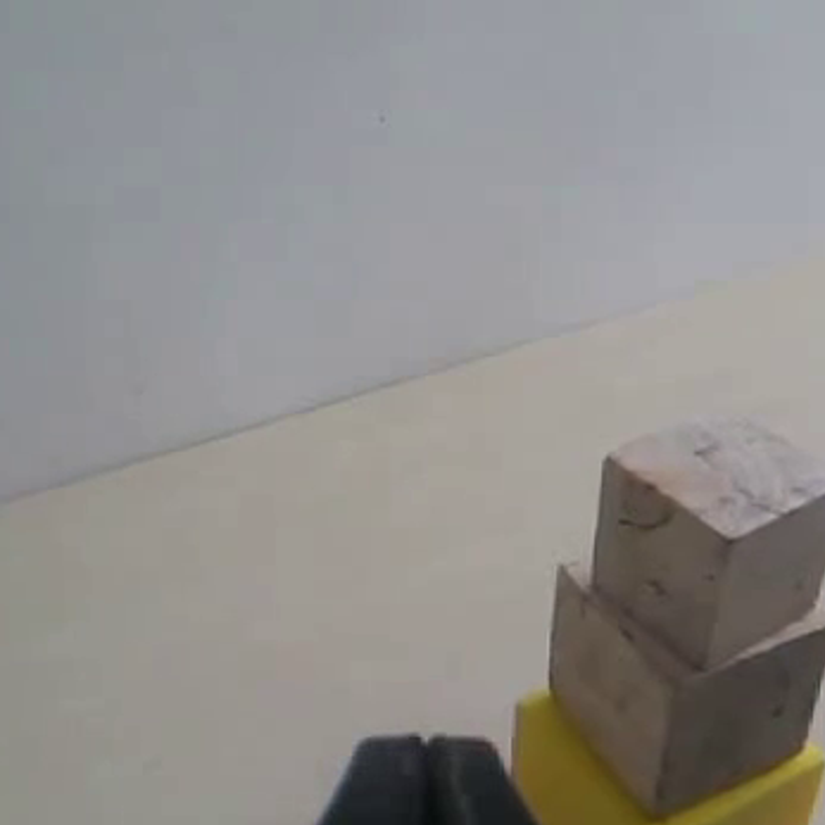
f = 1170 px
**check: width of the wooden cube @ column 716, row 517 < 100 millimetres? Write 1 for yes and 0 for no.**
1

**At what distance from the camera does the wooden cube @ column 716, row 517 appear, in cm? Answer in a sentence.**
The distance between the lens and the wooden cube @ column 716, row 517 is 25.6 centimetres.

